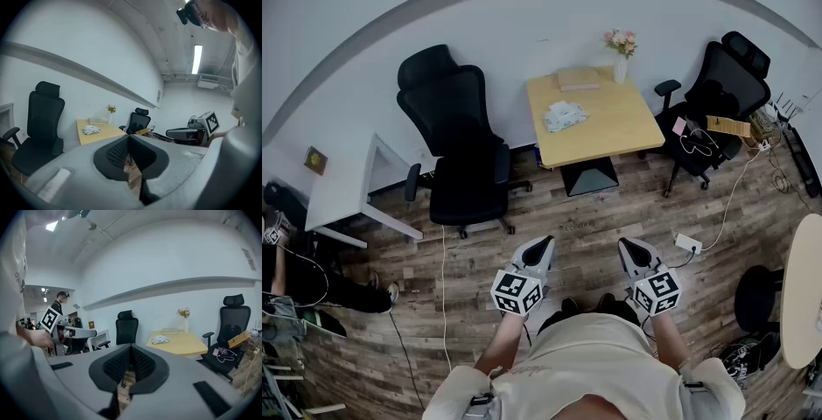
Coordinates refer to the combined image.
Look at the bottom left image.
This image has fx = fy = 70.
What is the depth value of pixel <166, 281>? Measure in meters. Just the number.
0.83
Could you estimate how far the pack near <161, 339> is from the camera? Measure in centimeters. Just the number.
69
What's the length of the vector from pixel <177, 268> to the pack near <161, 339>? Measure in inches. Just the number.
41
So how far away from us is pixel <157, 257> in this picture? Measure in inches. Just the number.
33
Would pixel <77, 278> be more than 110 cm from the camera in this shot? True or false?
True
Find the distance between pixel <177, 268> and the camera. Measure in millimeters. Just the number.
722
